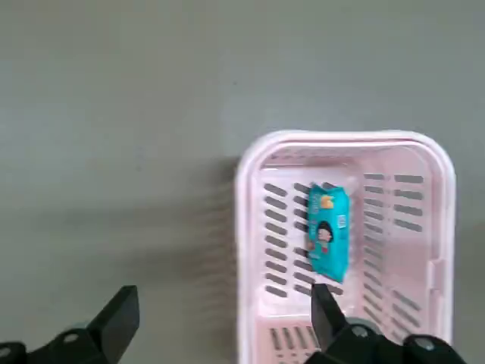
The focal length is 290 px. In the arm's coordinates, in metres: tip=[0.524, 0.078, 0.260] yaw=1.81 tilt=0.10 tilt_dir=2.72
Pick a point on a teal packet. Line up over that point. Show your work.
Teal packet: pixel (329, 201)
Where the gripper would land: (227, 215)
Error right in the image ≈ 0.128 m
Error up in the image ≈ 0.023 m
Image right, in the arm's axes = (cos(yaw), sin(yaw)) = (cos(1.81), sin(1.81)) = (-0.237, 0.972)
Image up, in the arm's axes = (-sin(yaw), cos(yaw)) = (-0.972, -0.237)
Move = error right × image right + error up × image up = 0.128 × (-0.237, 0.972) + 0.023 × (-0.972, -0.237) = (-0.053, 0.119) m
Target = tip + move = (0.524, 0.078) + (-0.053, 0.119) = (0.471, 0.197) m
Distance to move = √((-0.053)² + 0.119²) = 0.130 m
Lined up before moving (within 0.02 m)? 0.130 ≥ 0.02, so no
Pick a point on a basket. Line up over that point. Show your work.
Basket: pixel (396, 174)
Where the gripper would land: (227, 215)
Error right in the image ≈ 0.191 m
Error up in the image ≈ 0.056 m
Image right, in the arm's axes = (cos(yaw), sin(yaw)) = (cos(1.81), sin(1.81)) = (-0.237, 0.972)
Image up, in the arm's axes = (-sin(yaw), cos(yaw)) = (-0.972, -0.237)
Move = error right × image right + error up × image up = 0.191 × (-0.237, 0.972) + 0.056 × (-0.972, -0.237) = (-0.100, 0.172) m
Target = tip + move = (0.524, 0.078) + (-0.100, 0.172) = (0.424, 0.250) m
Distance to move = √((-0.100)² + 0.172²) = 0.199 m
Lined up before moving (within 0.02 m)? 0.199 ≥ 0.02, so no
